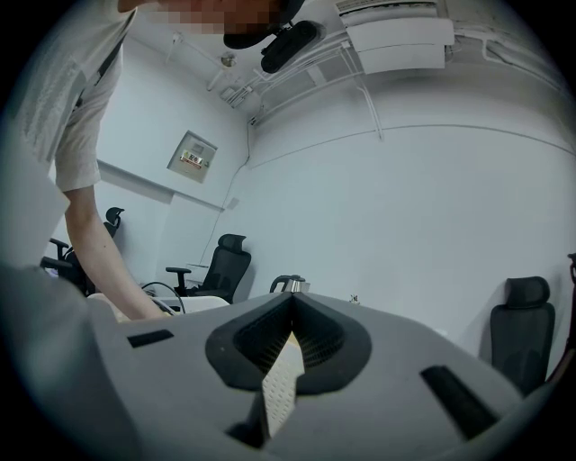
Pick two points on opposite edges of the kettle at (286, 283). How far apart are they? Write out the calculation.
Physical span ≈ 20.0 cm
Edge pixels: (273, 283), (309, 283)
Span in the image = 309 - 273 = 36 px
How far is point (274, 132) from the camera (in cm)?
162.1
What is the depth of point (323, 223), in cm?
94.5
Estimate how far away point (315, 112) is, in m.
1.26
